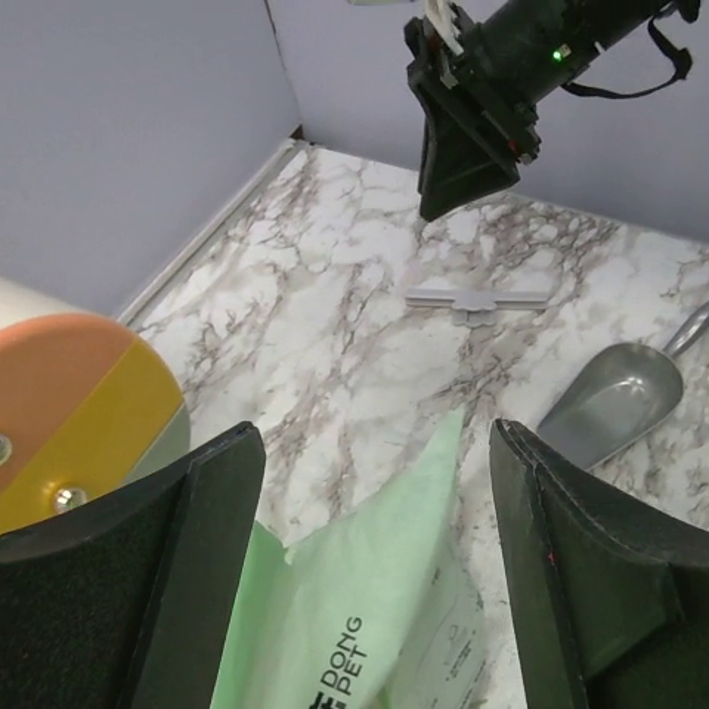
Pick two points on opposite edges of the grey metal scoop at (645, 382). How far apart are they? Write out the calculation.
Real size ≈ 7.6 cm
Edge pixels: (610, 346), (672, 409)
Apparent size = sqrt((672 - 610)^2 + (409 - 346)^2) = 88 px
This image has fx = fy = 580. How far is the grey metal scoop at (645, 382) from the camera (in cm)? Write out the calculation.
Distance from the camera = focal length * real size / apparent size = 580 * 7.6 / 88 = 50.1 cm
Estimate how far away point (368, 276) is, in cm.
65.2
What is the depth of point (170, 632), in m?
0.089
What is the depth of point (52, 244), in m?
0.569
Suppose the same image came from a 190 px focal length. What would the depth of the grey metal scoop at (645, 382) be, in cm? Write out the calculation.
Distance from the camera = focal length * real size / apparent size = 190 * 7.6 / 88 = 16.4 cm
